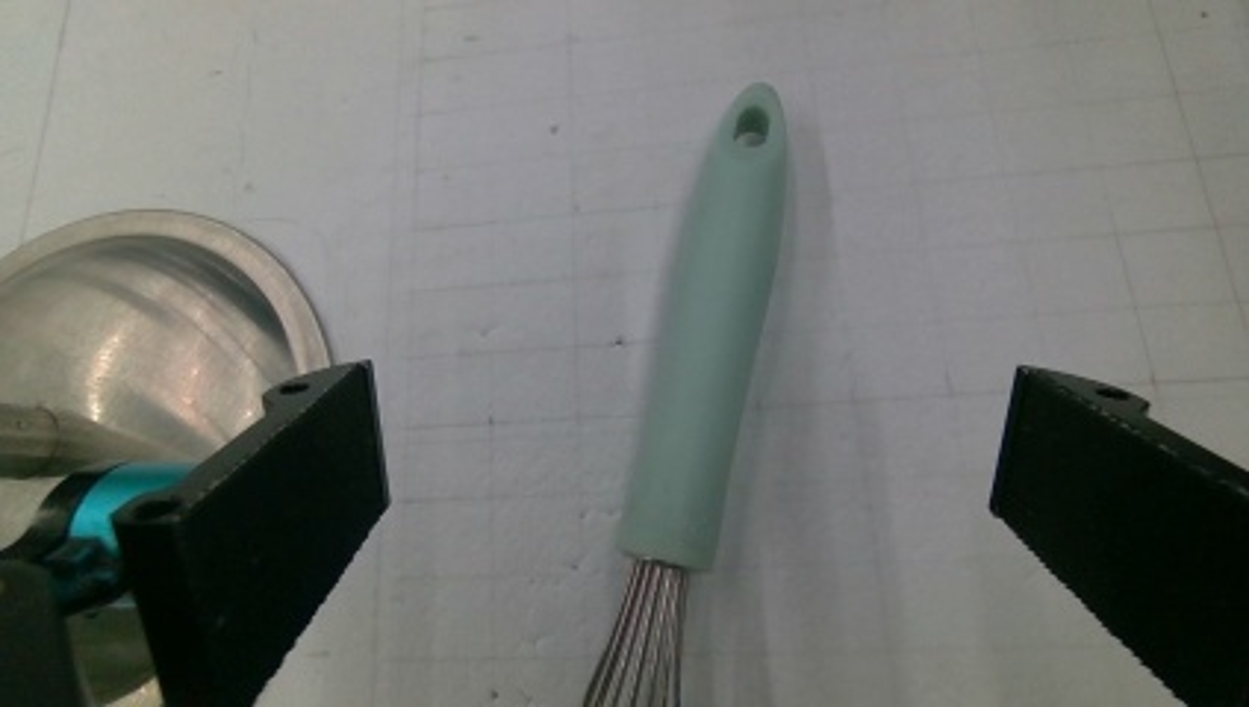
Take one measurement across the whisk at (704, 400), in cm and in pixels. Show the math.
Real size ≈ 2.1 cm
Edges: (653, 390), (743, 408)
Size in pixels = sqrt((743 - 653)^2 + (408 - 390)^2) = 92 px
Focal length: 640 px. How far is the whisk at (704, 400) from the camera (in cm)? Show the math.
Depth = focal length * real size / size in pixels = 640 * 2.1 / 92 = 14.6 cm
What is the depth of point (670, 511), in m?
0.134
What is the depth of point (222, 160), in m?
0.202
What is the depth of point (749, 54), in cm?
19.0
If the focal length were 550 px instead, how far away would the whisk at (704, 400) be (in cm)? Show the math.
Depth = focal length * real size / size in pixels = 550 * 2.1 / 92 = 12.6 cm
